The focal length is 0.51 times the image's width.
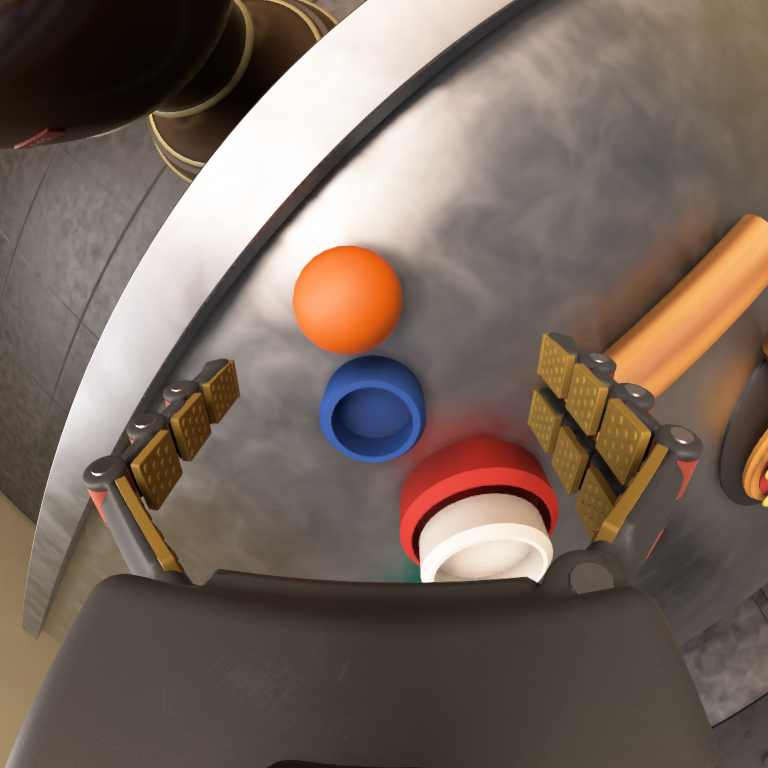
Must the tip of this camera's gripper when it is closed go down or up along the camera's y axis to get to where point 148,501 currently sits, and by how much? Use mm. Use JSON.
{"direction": "down", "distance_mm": 39}

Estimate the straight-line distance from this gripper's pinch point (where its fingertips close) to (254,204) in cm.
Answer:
14.0

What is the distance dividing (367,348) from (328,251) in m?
0.064

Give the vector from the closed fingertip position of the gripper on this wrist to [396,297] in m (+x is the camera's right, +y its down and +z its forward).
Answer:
(0.007, -0.048, 0.061)

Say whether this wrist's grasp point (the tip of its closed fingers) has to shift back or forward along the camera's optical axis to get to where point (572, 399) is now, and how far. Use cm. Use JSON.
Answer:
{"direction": "back", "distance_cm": 4.0}

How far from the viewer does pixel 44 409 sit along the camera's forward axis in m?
1.275

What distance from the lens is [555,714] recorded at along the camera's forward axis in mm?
30

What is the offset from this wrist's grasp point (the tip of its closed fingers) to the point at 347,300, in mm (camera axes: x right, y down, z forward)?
(-21, -43, 43)

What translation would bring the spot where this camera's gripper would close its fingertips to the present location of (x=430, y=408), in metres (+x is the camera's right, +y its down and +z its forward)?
(0.037, 0.023, 0.150)

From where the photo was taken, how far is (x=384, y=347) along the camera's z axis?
0.972 feet

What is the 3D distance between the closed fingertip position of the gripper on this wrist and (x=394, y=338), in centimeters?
12.8

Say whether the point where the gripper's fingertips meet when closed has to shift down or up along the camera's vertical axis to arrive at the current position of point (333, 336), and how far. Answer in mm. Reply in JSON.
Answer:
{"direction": "up", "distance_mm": 24}

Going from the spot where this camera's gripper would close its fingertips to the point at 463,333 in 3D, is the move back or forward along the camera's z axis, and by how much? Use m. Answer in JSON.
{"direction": "forward", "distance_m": 0.121}

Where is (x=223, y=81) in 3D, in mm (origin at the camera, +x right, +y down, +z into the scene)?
(-258, -485, 467)

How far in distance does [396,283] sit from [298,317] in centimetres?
6.2

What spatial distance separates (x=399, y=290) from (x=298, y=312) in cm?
6.2

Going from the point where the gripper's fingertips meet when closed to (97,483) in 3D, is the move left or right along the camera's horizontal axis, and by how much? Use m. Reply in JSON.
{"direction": "left", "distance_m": 0.080}

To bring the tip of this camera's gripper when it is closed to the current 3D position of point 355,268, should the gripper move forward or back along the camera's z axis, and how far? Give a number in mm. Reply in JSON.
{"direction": "forward", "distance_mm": 45}

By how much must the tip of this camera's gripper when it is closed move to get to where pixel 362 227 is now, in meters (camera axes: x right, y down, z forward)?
(-0.015, -0.105, 0.088)

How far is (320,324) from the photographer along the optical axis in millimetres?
221
